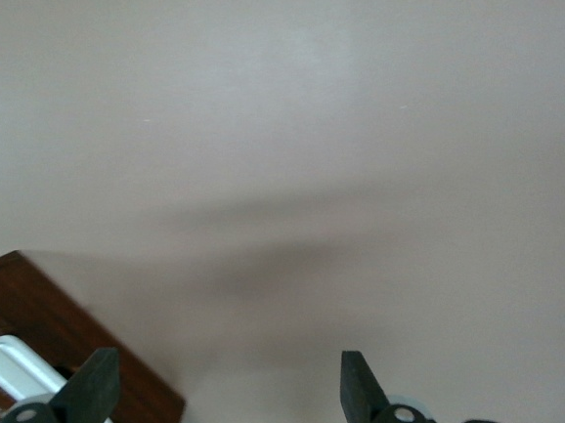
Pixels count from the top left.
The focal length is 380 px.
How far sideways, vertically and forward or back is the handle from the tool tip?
10.2 in left, 5.5 in down and 8.8 in forward
